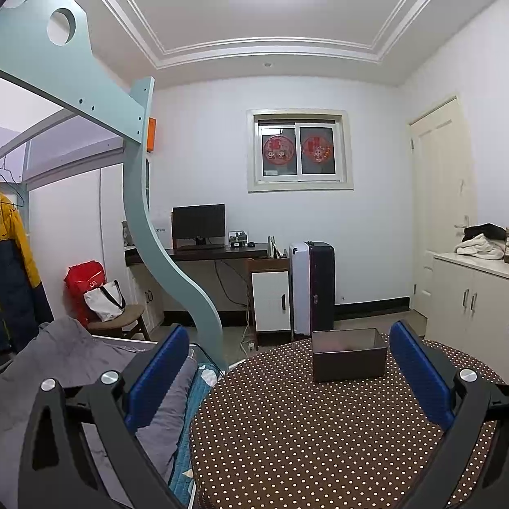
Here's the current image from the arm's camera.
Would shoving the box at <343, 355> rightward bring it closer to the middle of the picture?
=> No
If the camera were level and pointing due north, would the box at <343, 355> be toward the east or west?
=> East
